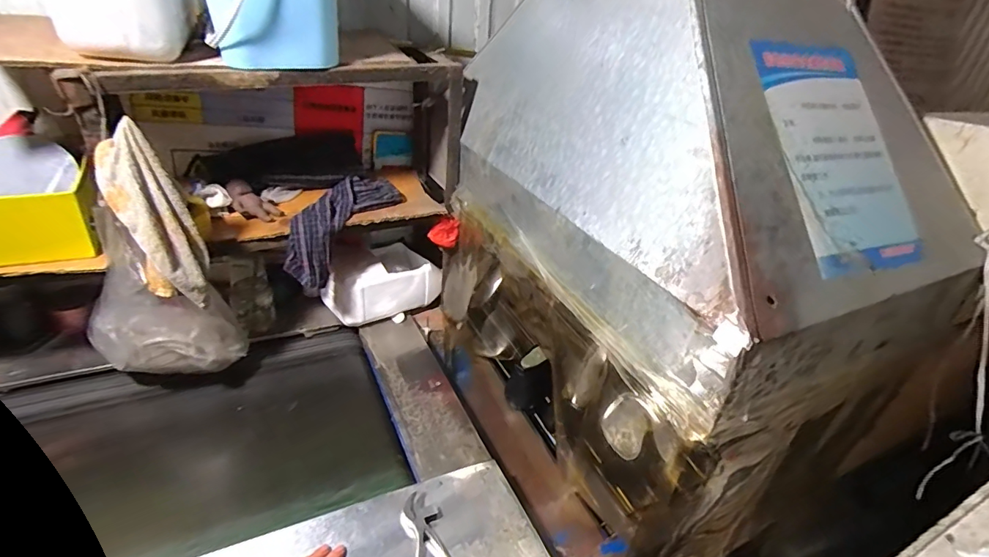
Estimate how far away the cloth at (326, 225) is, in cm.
97.8
